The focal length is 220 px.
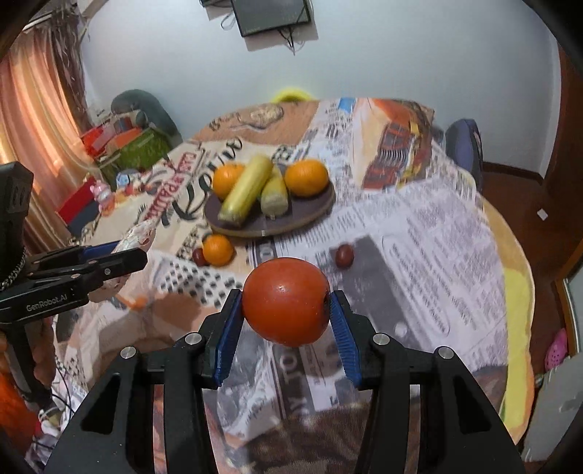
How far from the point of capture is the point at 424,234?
0.761ft

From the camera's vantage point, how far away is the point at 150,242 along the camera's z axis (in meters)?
0.171

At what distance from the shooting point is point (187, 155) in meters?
0.509

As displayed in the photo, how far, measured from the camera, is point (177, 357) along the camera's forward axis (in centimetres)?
6.3

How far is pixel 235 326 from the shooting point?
0.096m

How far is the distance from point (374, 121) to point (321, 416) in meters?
0.518

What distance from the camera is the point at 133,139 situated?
118.3cm

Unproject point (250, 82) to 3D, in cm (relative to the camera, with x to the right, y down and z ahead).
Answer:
(-21.1, -97.7, 112.2)

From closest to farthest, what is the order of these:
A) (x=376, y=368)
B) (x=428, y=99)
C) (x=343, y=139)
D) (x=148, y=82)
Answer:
(x=376, y=368) → (x=343, y=139) → (x=428, y=99) → (x=148, y=82)

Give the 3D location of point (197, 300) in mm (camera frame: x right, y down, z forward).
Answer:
(-98, 67, 233)

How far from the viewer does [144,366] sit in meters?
0.061

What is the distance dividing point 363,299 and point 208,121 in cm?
158.9

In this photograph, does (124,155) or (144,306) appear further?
(124,155)

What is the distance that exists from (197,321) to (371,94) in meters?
1.393

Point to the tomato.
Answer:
[286, 301]

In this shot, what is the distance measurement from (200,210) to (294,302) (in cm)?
30.6

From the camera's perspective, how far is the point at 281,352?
0.604 feet
